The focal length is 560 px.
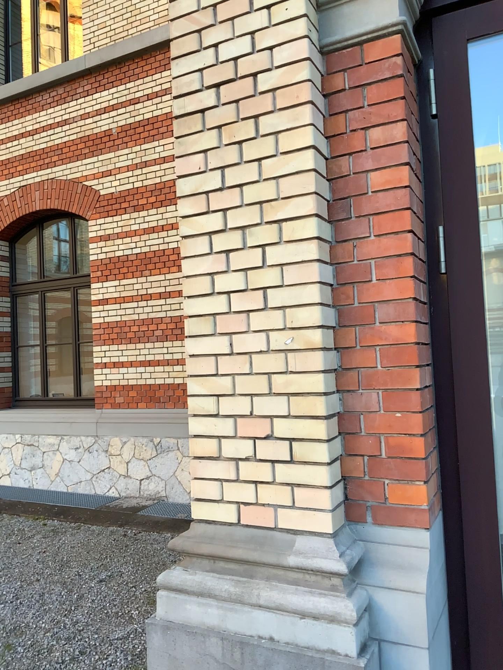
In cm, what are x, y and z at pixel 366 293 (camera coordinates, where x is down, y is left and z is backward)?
(-11, -37, -178)

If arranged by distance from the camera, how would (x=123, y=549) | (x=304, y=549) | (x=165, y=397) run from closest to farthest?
(x=304, y=549), (x=165, y=397), (x=123, y=549)

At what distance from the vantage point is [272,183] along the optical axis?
178 centimetres

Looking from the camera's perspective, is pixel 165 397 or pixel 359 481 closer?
pixel 359 481

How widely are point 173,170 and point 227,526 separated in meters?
1.24

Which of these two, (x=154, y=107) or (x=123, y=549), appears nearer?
(x=154, y=107)

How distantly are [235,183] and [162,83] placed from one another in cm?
51

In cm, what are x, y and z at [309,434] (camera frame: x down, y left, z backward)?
(33, -18, -173)

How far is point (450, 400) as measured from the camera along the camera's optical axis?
1.86 meters

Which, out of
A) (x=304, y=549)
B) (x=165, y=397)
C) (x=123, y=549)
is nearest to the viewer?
(x=304, y=549)

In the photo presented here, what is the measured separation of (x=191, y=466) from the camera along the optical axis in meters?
1.92

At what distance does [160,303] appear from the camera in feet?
6.59

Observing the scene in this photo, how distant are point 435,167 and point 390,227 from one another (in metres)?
0.35

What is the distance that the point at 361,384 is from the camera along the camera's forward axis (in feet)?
5.84

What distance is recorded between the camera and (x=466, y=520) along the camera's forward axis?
1837mm

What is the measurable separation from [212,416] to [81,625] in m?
2.35

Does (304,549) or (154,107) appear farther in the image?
(154,107)

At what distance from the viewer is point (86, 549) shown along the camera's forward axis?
4.58 m

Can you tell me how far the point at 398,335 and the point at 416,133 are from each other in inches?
29.3

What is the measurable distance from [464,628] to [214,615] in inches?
31.7

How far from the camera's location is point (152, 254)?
6.68 ft

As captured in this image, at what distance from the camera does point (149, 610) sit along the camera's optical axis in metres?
3.63

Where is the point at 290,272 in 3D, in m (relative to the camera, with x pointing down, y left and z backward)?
(-0.17, -0.13, -1.75)
